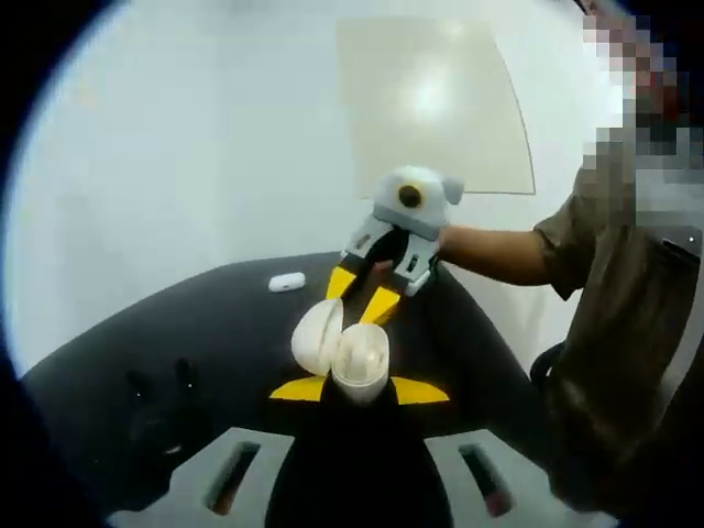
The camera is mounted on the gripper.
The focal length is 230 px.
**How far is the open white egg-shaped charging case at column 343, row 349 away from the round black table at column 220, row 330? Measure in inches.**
approximately 7.7 inches

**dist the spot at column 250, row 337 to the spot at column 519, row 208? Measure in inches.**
approximately 31.1 inches

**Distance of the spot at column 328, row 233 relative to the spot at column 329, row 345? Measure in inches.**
approximately 24.0 inches

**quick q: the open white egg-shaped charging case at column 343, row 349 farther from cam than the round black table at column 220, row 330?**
no

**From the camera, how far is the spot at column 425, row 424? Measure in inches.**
approximately 2.5 inches

